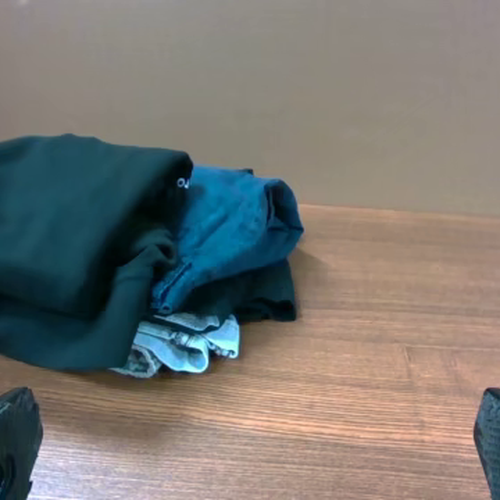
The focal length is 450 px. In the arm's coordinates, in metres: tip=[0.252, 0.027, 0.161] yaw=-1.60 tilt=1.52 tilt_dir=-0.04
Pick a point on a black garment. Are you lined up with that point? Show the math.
Black garment: at (21, 229)
Going straight down, the gripper lands: below the image
Error right in the image ≈ -0.161 m
Error up in the image ≈ 0.209 m
Image right, in the arm's axes = (cos(yaw), sin(yaw)) = (cos(-1.60), sin(-1.60)) = (-0.029, -1.000)
Image up, in the arm's axes = (-sin(yaw), cos(yaw)) = (1.000, -0.029)
Move = error right × image right + error up × image up = -0.161 × (-0.029, -1.000) + 0.209 × (1.000, -0.029) = (0.214, 0.155) m
Target = tip + move = (0.252, 0.027) + (0.214, 0.155) = (0.466, 0.182) m
Distance to move = √(0.214² + 0.155²) = 0.264 m
Lined up (within 0.02 m)? 0.264 ≥ 0.02, so no
